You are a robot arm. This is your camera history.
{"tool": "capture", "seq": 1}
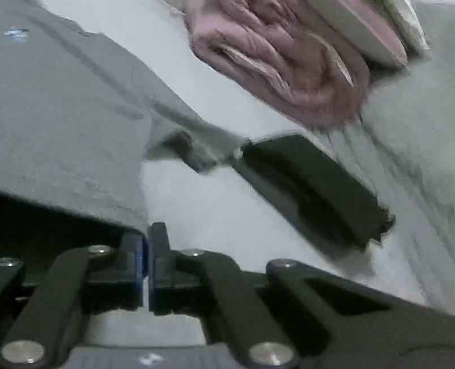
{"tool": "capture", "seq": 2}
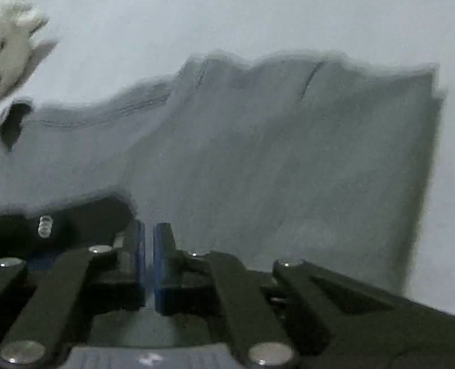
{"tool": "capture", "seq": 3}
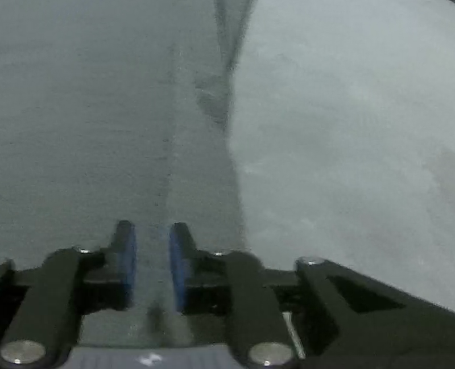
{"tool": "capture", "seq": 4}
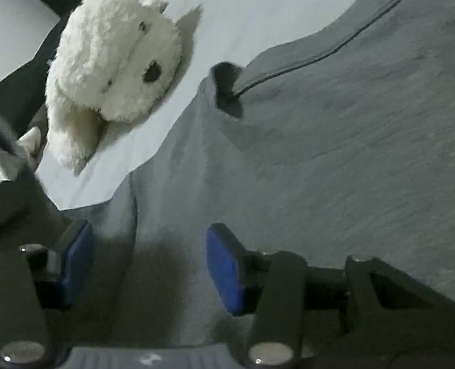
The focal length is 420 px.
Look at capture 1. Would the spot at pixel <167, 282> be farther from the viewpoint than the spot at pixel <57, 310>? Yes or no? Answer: yes
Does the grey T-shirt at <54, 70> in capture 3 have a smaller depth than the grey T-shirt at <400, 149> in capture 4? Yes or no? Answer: no
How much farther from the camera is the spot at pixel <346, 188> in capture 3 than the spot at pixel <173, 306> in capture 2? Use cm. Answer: 13.4
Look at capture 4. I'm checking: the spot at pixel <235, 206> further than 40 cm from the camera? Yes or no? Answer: no
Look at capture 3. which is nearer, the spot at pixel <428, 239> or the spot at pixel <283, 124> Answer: spot at pixel <428, 239>
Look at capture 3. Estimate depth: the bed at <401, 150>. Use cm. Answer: 23.9
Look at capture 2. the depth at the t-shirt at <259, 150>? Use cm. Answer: 20.7
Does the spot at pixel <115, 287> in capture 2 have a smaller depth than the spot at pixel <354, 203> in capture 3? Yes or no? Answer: yes
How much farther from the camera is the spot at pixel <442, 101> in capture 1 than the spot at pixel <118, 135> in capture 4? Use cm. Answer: 52.0
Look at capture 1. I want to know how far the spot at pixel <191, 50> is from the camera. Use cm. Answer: 103.1
